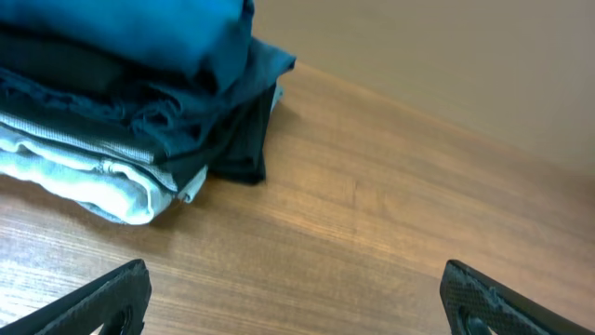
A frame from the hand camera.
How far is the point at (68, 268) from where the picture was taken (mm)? 194 mm
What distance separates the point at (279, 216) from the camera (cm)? 28.1 cm
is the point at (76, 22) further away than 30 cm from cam nope
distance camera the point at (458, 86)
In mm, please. 548 mm
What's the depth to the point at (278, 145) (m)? 0.356 m
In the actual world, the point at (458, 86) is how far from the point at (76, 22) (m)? 0.572 m
